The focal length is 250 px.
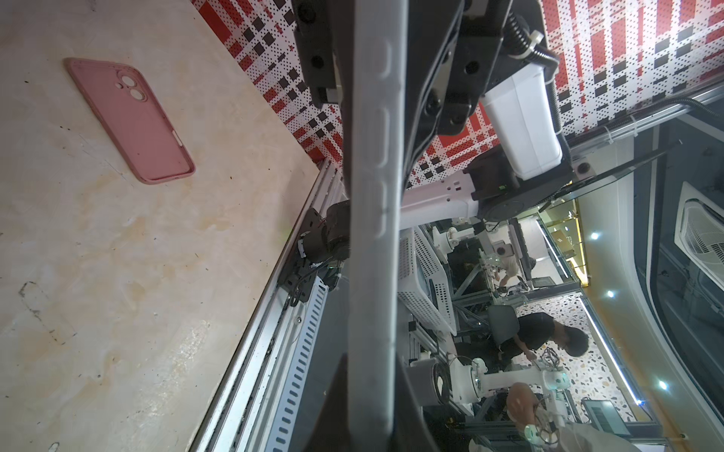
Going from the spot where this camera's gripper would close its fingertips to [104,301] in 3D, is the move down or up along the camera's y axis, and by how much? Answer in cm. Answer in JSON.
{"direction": "down", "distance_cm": 2.2}

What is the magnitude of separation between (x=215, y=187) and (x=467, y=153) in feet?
1.985

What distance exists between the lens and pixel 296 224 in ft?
1.759

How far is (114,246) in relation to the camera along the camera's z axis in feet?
0.899

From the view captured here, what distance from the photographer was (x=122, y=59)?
1.133 ft

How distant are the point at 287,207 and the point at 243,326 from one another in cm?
23.5

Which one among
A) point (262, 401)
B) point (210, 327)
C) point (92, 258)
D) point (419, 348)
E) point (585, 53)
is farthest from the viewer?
point (419, 348)

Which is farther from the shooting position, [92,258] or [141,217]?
[141,217]

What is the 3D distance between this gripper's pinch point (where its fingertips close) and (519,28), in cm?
22.7

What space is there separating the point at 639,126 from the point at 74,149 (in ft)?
3.247

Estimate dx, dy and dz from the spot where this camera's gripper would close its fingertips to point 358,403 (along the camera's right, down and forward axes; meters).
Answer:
(-0.001, -0.013, -0.036)

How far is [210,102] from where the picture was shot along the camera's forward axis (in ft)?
1.463

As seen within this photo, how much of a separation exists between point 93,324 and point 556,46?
82.7 centimetres

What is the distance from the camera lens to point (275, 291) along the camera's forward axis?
431 millimetres

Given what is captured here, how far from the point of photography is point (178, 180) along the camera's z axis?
35.6cm

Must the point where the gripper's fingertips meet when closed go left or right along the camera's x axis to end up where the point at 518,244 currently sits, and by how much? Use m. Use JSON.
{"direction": "right", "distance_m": 0.364}

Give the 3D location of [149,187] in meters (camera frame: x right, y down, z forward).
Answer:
(-0.276, -0.043, 0.322)

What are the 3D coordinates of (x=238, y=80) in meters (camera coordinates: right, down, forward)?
(-0.267, -0.276, 0.525)

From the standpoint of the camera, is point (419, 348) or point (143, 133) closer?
point (143, 133)

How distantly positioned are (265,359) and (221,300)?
10.6cm

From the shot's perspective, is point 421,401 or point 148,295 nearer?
point 148,295

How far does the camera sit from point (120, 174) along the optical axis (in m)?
0.301

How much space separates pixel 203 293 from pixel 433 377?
515 mm

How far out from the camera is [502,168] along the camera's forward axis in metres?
0.384

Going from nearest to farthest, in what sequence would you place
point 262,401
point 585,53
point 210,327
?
1. point 210,327
2. point 262,401
3. point 585,53

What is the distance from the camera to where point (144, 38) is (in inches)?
14.99

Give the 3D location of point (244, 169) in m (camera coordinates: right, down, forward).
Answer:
(-0.224, -0.092, 0.463)
